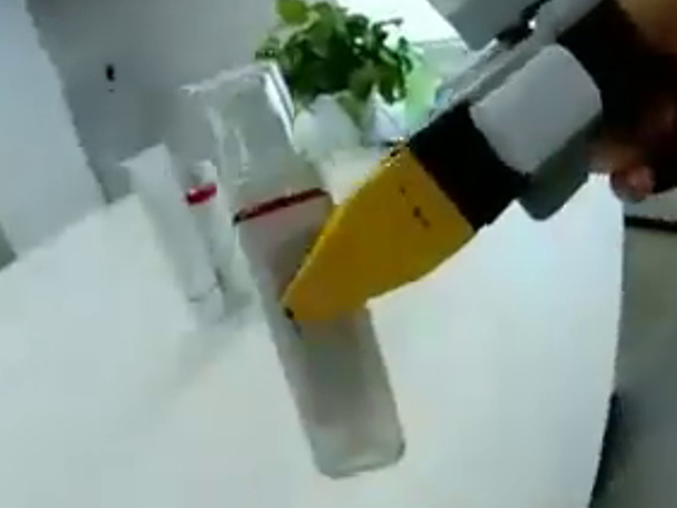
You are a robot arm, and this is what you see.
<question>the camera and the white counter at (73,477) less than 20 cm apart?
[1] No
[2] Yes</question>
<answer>[1]</answer>
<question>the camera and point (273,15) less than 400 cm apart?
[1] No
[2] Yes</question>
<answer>[2]</answer>
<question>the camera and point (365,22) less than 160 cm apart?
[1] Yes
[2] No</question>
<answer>[1]</answer>
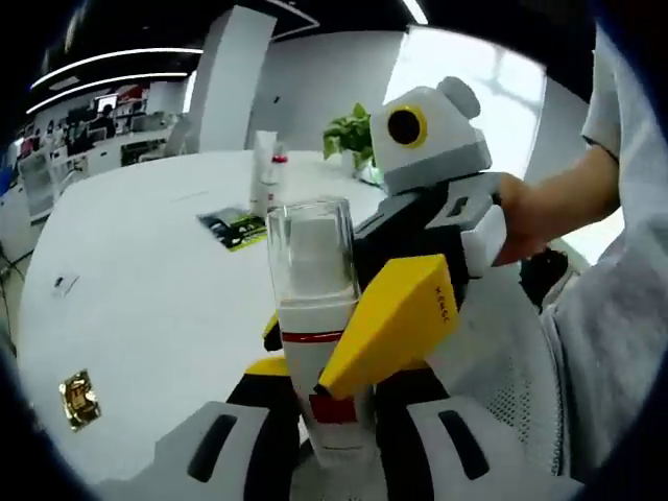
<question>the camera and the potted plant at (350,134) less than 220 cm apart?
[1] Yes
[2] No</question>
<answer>[1]</answer>
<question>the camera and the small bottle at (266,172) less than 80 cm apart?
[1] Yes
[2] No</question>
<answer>[1]</answer>
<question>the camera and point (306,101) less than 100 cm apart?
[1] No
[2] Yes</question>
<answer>[1]</answer>
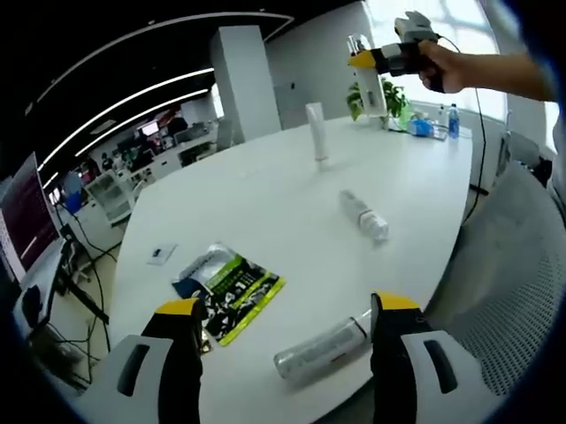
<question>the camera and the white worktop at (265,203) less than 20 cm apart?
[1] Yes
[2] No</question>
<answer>[2]</answer>
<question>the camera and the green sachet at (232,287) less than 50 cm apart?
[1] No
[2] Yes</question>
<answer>[2]</answer>
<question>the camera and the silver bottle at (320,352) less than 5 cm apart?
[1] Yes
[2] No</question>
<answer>[2]</answer>
